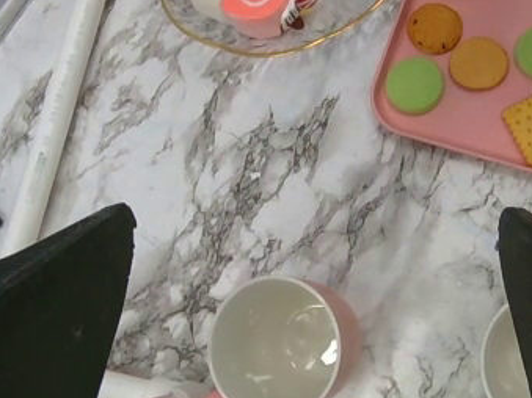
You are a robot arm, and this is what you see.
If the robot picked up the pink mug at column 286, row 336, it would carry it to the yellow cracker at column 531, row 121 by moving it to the right in the frame.
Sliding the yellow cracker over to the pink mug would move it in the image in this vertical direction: down.
